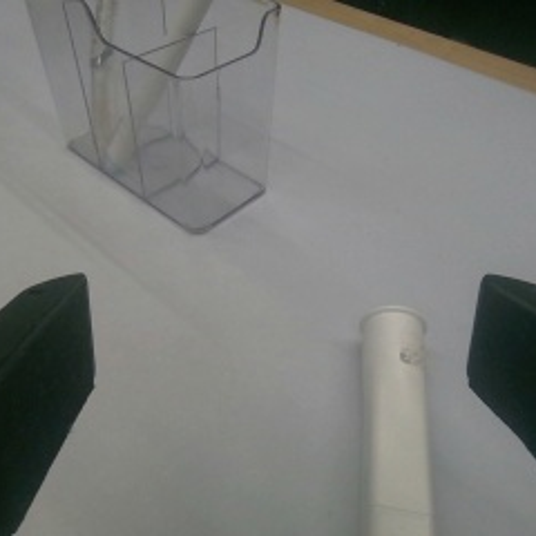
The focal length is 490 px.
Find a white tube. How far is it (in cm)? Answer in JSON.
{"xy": [398, 427], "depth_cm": 16.4}
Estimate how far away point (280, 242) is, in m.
0.256
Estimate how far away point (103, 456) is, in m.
0.177
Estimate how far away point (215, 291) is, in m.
0.232
